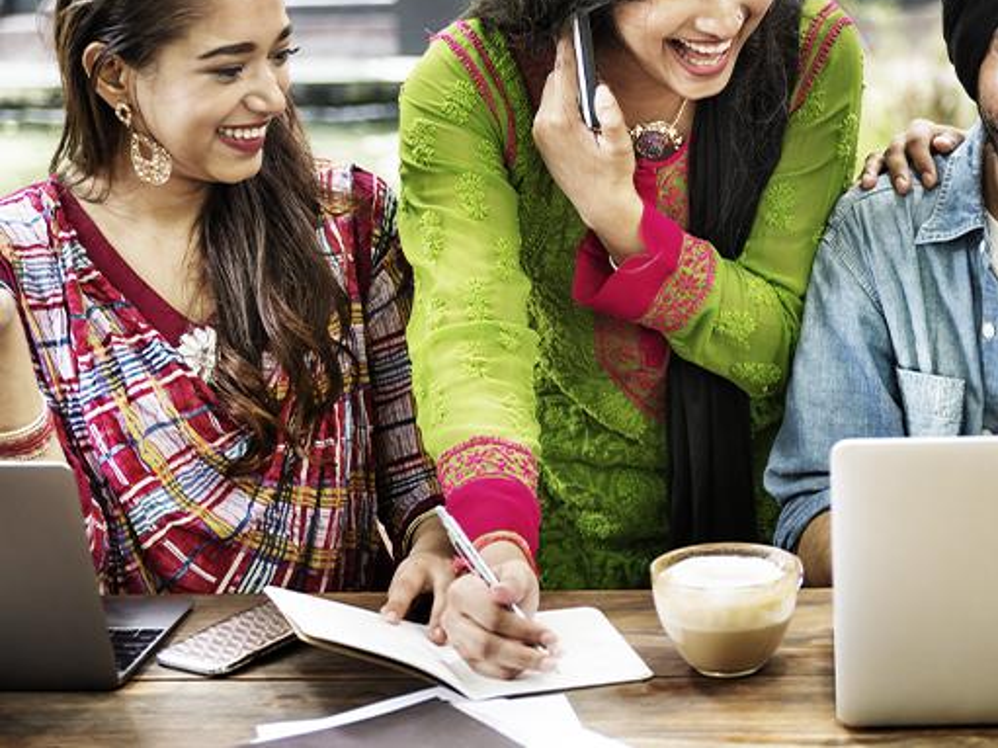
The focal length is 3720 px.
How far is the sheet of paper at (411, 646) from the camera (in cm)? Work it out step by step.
Edges: (299, 639), (644, 661)
Real size parallel to the image plane ≈ 23.0 cm
Size in the image = √((644 − 299)² + (661 − 639)²) = 346 px
Depth = focal length × real size / size in the image = 3720 × 23.0 / 346 = 247.3 cm
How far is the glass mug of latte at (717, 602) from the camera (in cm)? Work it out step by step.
Edges: (651, 581), (803, 581)
Real size parallel to the image plane ≈ 10.0 cm
Size in the image = 803 − 651 = 152 px
Depth = focal length × real size / size in the image = 3720 × 10.0 / 152 = 244.7 cm
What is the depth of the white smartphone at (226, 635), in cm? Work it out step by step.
Edges: (161, 666), (279, 611)
Real size parallel to the image plane ≈ 8.8 cm
Size in the image = √((279 − 161)² + (666 − 611)²) = 130 px
Depth = focal length × real size / size in the image = 3720 × 8.8 / 130 = 251.8 cm
